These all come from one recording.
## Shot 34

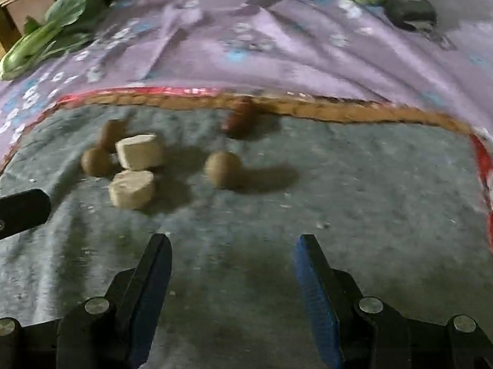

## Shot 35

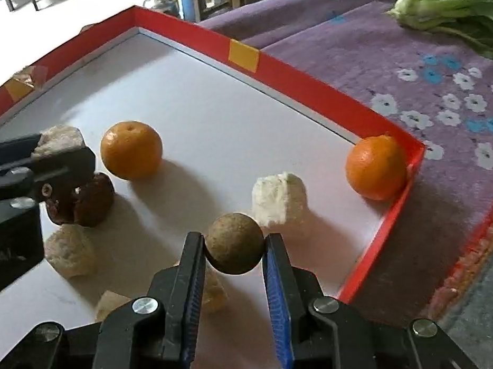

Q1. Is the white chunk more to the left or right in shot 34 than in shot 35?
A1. left

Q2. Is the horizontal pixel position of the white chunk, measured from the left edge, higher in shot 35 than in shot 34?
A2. yes

